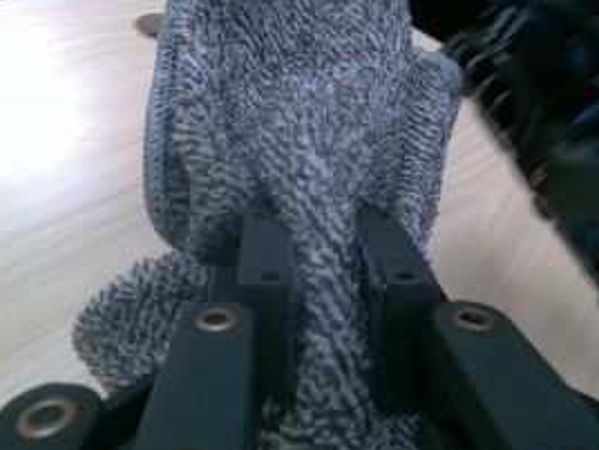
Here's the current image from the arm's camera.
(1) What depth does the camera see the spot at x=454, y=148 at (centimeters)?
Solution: 37.5 cm
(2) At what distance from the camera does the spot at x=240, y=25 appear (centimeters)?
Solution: 10.7 cm
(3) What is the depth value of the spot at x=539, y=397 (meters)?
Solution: 0.057 m
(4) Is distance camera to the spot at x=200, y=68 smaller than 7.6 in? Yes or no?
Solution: yes
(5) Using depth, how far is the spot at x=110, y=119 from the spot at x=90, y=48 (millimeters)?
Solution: 87 mm
